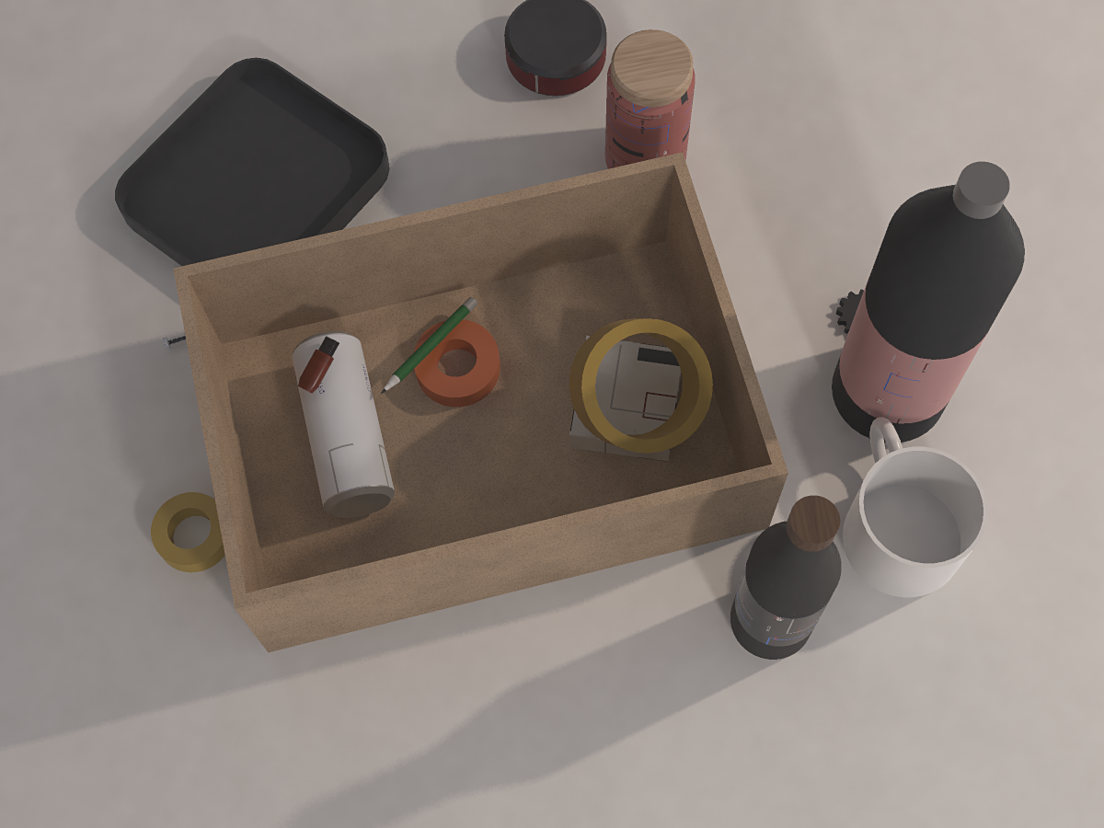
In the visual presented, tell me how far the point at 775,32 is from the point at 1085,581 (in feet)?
1.724

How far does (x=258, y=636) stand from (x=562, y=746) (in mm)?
228

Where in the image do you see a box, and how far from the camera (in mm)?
(632,396), 1191 mm

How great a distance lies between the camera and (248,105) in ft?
4.350

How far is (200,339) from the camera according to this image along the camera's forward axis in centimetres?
112.0

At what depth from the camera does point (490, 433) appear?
121.0cm

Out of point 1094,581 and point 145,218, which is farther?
point 145,218

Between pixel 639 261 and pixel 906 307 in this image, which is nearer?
pixel 906 307

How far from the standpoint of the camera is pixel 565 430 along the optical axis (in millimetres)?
1211

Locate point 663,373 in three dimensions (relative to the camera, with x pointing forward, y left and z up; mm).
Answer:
(1197, -85, 31)

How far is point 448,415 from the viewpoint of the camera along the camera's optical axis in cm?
121.7

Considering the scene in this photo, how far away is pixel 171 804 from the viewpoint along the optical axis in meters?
1.112

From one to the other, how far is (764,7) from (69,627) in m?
0.763

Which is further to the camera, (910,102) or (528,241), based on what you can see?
(910,102)

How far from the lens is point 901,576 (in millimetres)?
1117

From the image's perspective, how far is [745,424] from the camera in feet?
3.705

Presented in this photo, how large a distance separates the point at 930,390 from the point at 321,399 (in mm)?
440

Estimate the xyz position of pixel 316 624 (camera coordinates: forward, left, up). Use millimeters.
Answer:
(1117, 166, -148)
